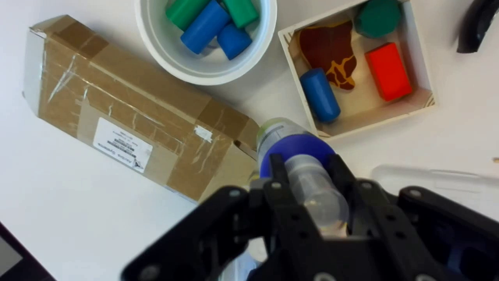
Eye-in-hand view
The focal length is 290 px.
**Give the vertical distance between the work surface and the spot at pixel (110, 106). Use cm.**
6.5cm

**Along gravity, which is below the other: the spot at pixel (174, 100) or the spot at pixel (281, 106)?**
The spot at pixel (281, 106)

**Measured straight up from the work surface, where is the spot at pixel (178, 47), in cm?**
3.2cm

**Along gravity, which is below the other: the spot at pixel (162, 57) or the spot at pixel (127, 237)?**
The spot at pixel (127, 237)

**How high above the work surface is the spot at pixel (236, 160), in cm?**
6.4cm

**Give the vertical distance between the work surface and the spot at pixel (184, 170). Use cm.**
5.9cm

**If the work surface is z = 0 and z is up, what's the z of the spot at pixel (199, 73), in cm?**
5.2cm

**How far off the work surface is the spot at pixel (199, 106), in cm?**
5.1cm

